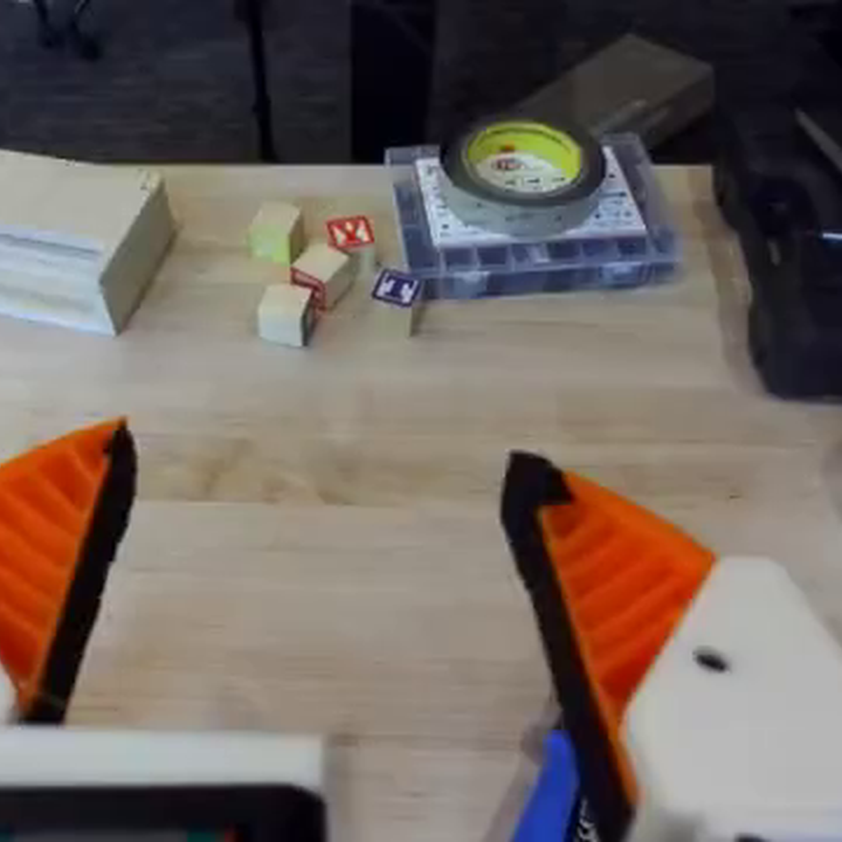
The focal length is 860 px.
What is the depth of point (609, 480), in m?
0.51
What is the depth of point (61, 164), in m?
0.62
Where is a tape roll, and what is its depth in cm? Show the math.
Pixel: (525, 164)
Edge pixels: (445, 174), (604, 174)
Apparent span = 604 - 445 = 159 px
Physical span ≈ 10.7 cm
Depth = focal length × physical span / apparent span = 860 × 10.7 / 159 = 57.9 cm
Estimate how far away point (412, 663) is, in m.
0.45
